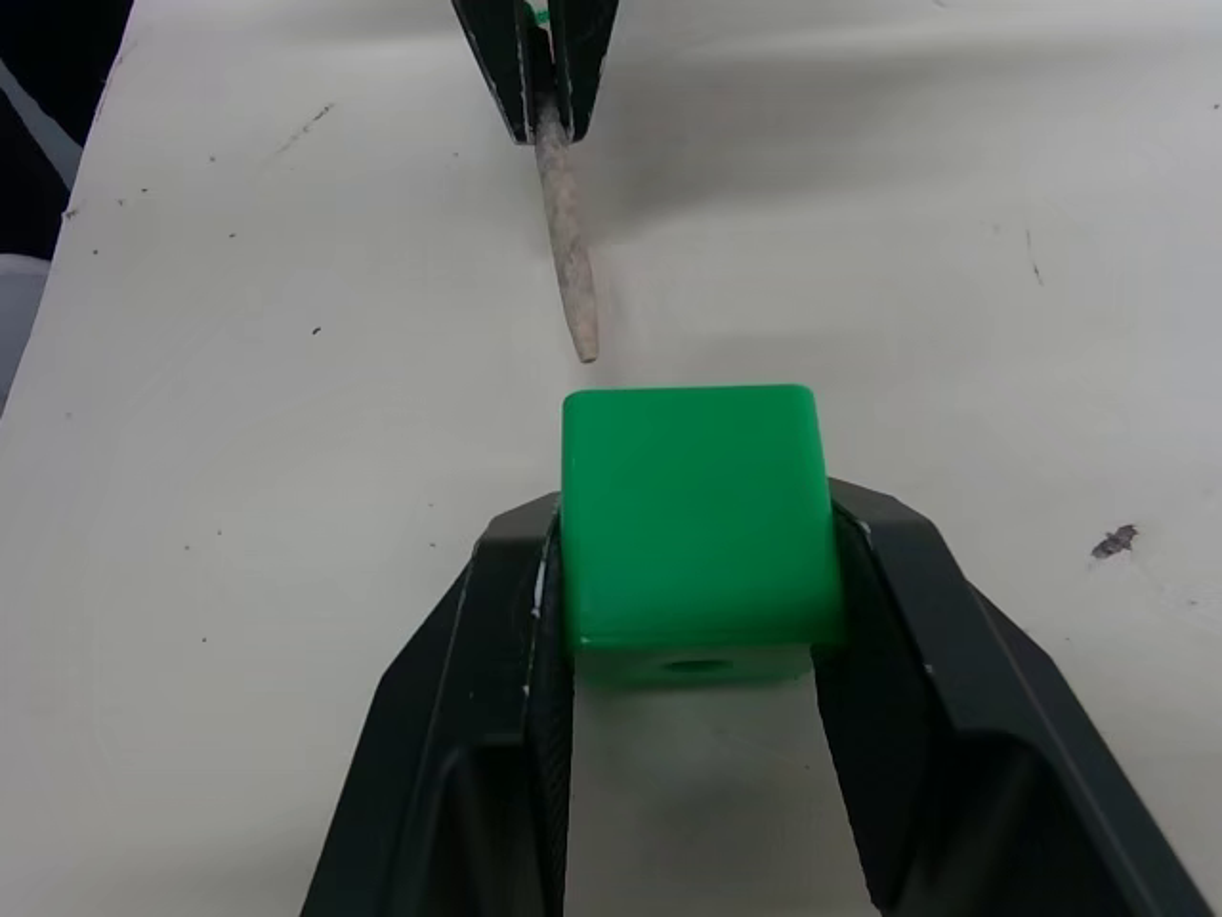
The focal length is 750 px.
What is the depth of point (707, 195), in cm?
13.0
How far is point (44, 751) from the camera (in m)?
0.10
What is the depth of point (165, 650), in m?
0.10
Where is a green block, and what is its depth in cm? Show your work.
Location: (697, 537)
Opposite edges: (563, 542), (832, 527)
Size in pixels = √((832 - 563)² + (542 - 527)²) = 269 px
Physical size ≈ 2.7 cm
Distance from the camera = focal length · physical size / size in pixels = 750 · 2.7 / 269 = 7.5 cm
